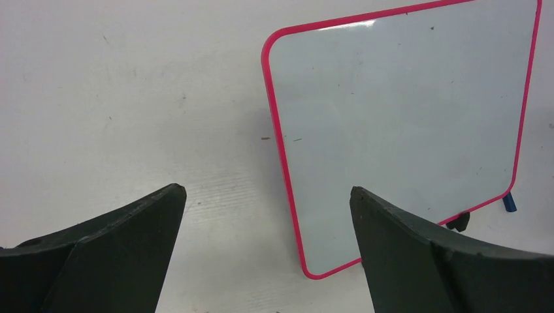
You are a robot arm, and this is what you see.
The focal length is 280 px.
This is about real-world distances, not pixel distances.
1. How much is the distance from the spot at pixel <507, 210> to the spot at pixel <496, 83>?
22.3 centimetres.
2. Tell me the distance from the viewpoint to the spot at pixel <424, 40>.
29.1 centimetres.
3. Looking at this photo, what's the depth of the spot at pixel <507, 210>?
44.3 centimetres.
4. Of the spot at pixel <342, 231> and the spot at pixel <543, 223>, is the latter farther from the camera? Reply YES or NO.
YES.
5. What depth does the camera see the spot at pixel <496, 83> at?
34.5 centimetres.
6. How far is the spot at pixel <44, 30> located from the spot at pixel <424, 40>?
47.2 centimetres.
7. Looking at this photo, what's the depth of the spot at pixel <44, 30>?
37.2 centimetres.
8. please estimate depth for the spot at pixel <58, 219>
32.5 centimetres.
